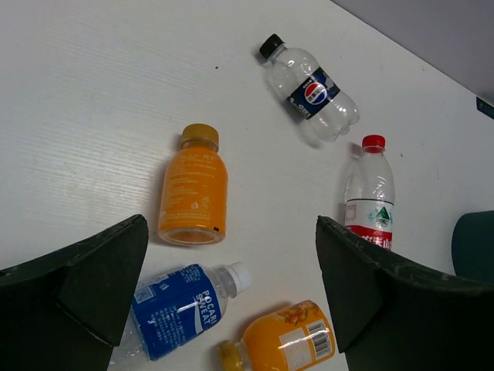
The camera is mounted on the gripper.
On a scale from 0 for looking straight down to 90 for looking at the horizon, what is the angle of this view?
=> 31°.
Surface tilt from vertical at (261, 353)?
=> 41°.
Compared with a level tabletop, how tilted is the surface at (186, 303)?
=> 22°.
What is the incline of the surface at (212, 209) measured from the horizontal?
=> 18°.
